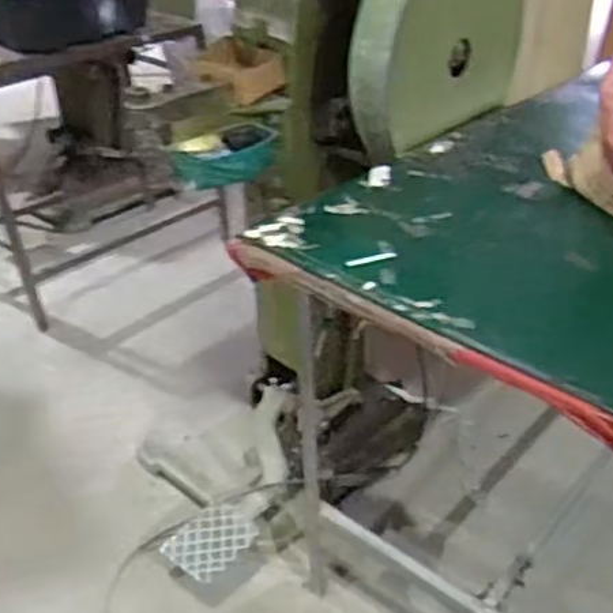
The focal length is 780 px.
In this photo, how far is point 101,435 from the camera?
1.994 meters

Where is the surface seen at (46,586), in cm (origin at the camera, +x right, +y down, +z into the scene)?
(-52.3, 57.5, 164.4)

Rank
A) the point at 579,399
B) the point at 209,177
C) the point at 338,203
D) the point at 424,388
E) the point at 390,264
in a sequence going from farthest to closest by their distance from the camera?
the point at 424,388
the point at 209,177
the point at 338,203
the point at 390,264
the point at 579,399

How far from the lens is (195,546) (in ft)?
5.115

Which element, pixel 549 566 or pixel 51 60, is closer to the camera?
pixel 549 566

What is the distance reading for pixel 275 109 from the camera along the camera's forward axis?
1.445 metres

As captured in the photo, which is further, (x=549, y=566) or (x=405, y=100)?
(x=549, y=566)

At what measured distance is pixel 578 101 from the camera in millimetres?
1508

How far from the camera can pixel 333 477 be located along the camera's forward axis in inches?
67.62

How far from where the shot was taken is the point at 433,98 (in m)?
1.489

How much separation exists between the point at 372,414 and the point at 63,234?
146.6 centimetres

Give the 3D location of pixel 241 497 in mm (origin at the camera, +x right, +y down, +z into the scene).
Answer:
(-128, 390, 1592)

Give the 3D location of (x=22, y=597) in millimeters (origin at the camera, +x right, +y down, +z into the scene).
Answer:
(-566, 590, 1628)

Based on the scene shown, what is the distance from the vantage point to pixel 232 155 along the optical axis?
4.500 ft

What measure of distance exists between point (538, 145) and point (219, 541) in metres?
0.965

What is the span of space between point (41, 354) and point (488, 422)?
1249 millimetres

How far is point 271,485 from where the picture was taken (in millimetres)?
1637

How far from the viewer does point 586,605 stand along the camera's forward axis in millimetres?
1626

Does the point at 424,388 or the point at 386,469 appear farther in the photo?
the point at 424,388

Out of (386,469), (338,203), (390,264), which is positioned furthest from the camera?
(386,469)

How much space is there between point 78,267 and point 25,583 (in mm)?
1202

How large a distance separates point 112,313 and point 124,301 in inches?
2.44

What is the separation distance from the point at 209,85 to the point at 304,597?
0.989 metres
